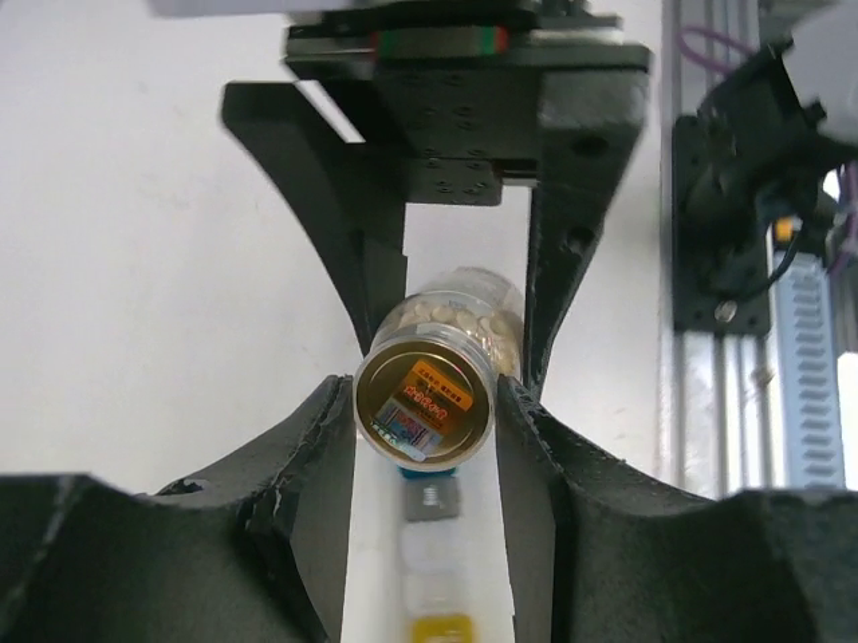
Please tell me the depth of the bottle as seen from the camera. Round it. The depth is 14 centimeters.
